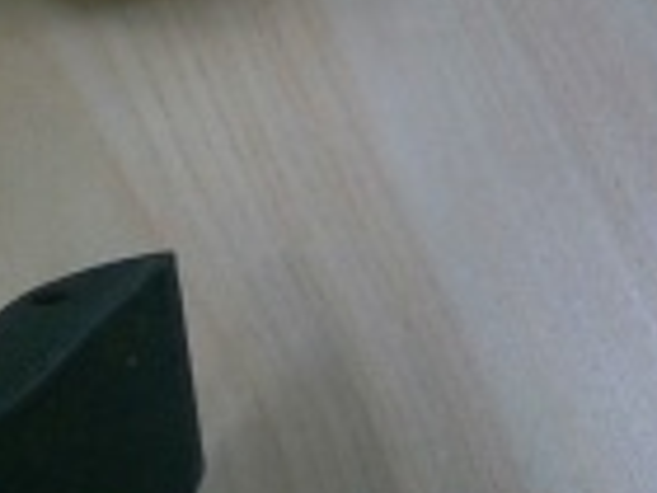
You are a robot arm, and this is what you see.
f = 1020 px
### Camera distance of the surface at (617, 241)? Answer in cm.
14 cm

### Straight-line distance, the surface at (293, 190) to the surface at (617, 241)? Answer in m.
0.05 m

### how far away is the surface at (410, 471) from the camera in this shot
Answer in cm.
13 cm

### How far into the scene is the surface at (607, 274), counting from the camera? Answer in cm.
13 cm

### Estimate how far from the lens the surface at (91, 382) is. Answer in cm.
9 cm

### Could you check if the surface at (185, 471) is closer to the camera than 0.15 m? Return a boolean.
true

